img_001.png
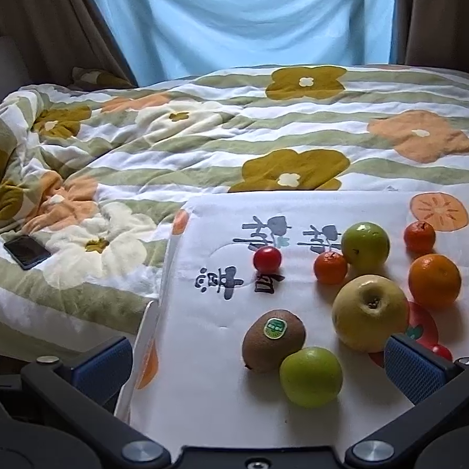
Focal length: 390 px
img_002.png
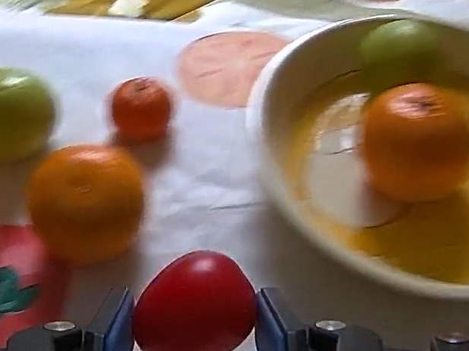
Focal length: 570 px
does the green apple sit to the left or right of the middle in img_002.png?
left
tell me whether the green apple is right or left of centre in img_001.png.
right
